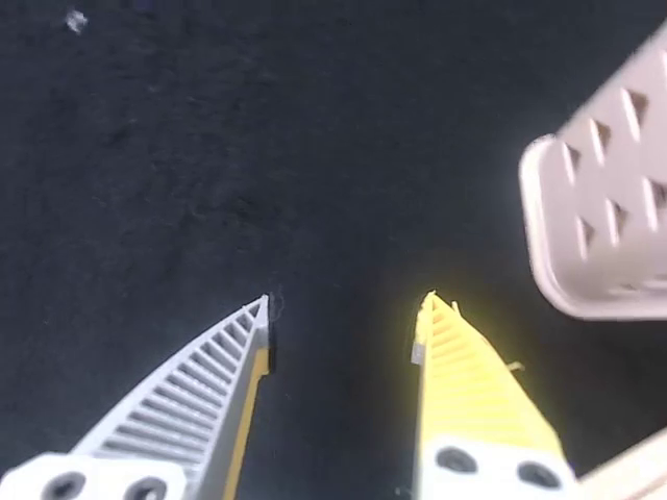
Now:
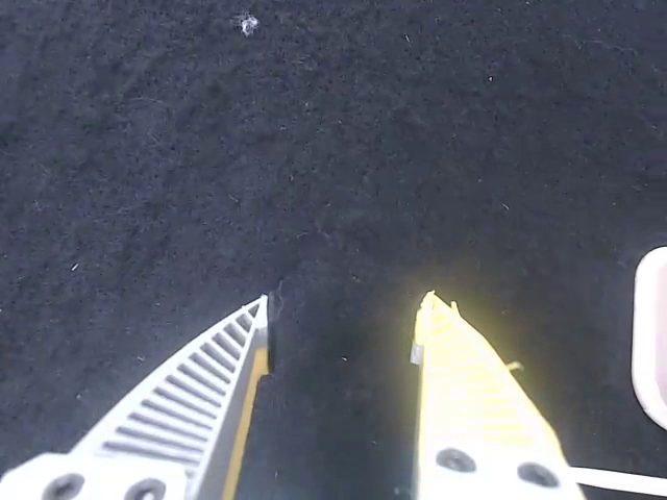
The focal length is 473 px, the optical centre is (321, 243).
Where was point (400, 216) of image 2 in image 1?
[278, 179]
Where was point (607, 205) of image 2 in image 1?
[477, 116]
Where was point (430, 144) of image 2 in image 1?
[294, 100]
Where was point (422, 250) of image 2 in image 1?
[306, 206]
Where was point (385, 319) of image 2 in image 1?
[283, 282]
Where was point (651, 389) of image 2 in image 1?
[549, 280]
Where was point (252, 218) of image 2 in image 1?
[130, 219]
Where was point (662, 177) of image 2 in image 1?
[527, 75]
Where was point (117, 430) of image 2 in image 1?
on the gripper
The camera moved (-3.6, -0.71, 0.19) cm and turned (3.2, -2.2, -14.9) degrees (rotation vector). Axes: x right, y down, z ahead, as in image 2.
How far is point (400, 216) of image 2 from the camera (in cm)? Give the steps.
Match in image 1: (278, 179)
Lens distortion: small
With the camera's turn undone = (278, 179) rotated by (-3.2, 2.2, 14.9) degrees = (311, 199)
Shift in x = 311 - 400 = -89 px
Pixels from centre = 311 - 321 = -10 px
Depth = (focal length * move right - pixels from centre * move ahead) / shift = (473 * (-3.6) - (-10) * 0.19) / (-89) = (-1702.8 - (-1.9)) / (-89) = -1700.9 / (-89) = 19.1 cm
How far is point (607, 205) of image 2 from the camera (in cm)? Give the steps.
Match in image 1: (477, 116)
Lens distortion: small
With the camera's turn undone = (477, 116) rotated by (-3.2, 2.2, 14.9) degrees = (520, 189)
Shift in x = 520 - 607 = -87 px
Pixels from centre = 520 - 321 = 199 px
Depth = (focal length * move right - pixels from centre * move ahead) / shift = (473 * (-3.6) - 199 * 0.19) / (-87) = (-1702.8 - 37.81) / (-87) = -1740.61 / (-87) = 20.0 cm
